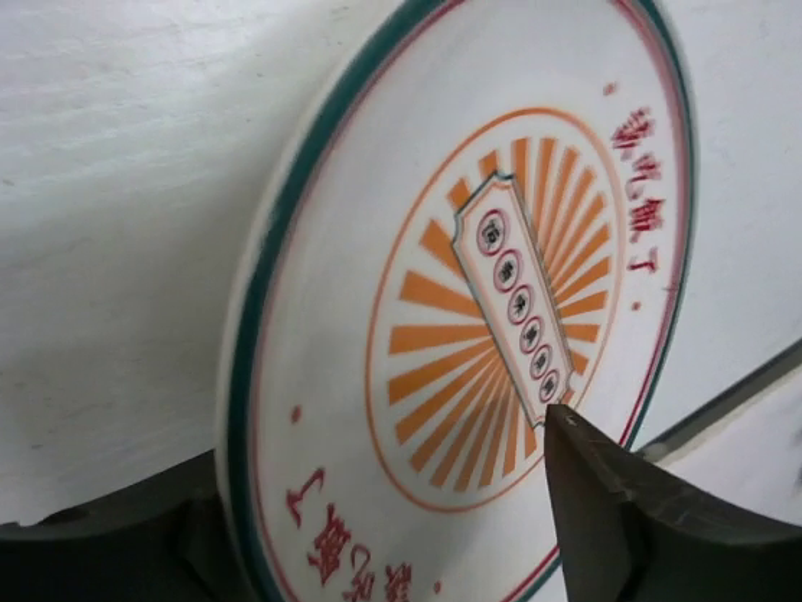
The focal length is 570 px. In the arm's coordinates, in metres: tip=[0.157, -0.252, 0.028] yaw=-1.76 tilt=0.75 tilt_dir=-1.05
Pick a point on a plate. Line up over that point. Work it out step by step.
Plate: pixel (463, 263)
Spot straight below the gripper: (423, 412)
Offset right in the picture ≈ 0.014 m
Offset up in the picture ≈ 0.037 m
Picture right, in the arm's axes = (cos(yaw), sin(yaw)) = (cos(-1.76), sin(-1.76)) = (-0.188, -0.982)
Picture up, in the arm's axes = (-sin(yaw), cos(yaw)) = (0.982, -0.188)
Move = offset right × picture right + offset up × picture up = 0.014 × (-0.188, -0.982) + 0.037 × (0.982, -0.188) = (0.034, -0.021) m
Target = tip + move = (0.157, -0.252) + (0.034, -0.021) = (0.191, -0.273) m
Distance to move = √(0.034² + (-0.021)²) = 0.040 m
Lined up before the move (within 0.02 m)? 0.040 ≥ 0.02, so no
